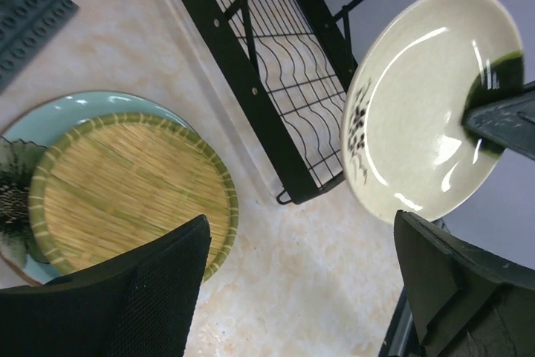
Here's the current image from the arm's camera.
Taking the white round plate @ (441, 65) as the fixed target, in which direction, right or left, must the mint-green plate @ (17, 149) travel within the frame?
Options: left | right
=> right
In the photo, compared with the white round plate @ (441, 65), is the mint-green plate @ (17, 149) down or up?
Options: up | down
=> down
